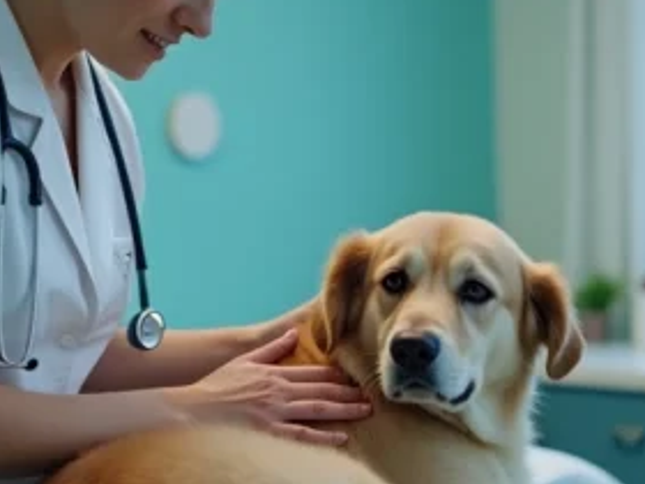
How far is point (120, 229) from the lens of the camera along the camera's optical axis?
158 centimetres

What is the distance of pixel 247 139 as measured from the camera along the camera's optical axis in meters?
3.64

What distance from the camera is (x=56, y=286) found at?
4.58ft

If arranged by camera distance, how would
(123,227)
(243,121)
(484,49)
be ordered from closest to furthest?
(123,227) → (243,121) → (484,49)

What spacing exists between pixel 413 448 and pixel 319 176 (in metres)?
2.38

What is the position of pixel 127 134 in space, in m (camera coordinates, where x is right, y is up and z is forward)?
(-0.24, 0.13, 1.67)

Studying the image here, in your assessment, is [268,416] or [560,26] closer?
[268,416]

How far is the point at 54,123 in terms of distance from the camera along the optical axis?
1.41m

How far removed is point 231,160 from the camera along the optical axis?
360cm

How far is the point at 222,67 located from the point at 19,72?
87.2 inches

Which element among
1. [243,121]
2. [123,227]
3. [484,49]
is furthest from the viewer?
[484,49]

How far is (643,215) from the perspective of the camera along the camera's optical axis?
149 inches

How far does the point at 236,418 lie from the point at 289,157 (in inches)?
94.5

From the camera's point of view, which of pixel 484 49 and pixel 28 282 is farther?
pixel 484 49

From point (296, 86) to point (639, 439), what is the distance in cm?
133

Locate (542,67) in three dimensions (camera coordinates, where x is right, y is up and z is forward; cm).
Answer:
(68, 53, 420)

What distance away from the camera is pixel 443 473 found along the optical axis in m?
1.47

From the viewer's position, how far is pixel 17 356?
138cm

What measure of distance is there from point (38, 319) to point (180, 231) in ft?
6.93

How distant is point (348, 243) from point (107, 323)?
0.32 meters

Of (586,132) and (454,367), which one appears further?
(586,132)

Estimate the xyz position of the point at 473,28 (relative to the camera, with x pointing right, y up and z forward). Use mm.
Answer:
(471, 665, 4275)

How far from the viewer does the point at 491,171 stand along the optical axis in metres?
4.35
